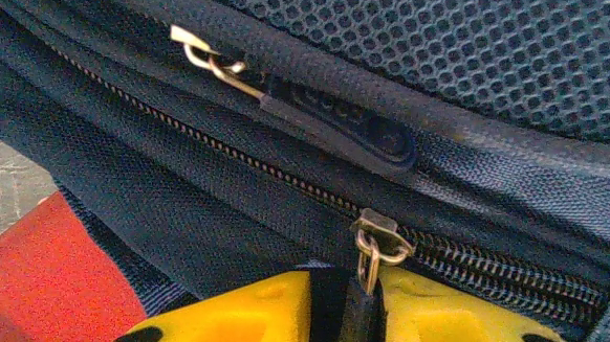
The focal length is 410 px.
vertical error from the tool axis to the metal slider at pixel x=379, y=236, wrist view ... Up: 0.8 inches.
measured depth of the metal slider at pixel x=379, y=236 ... 3.1 inches.
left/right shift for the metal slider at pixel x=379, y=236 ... Right: 0.3 inches.
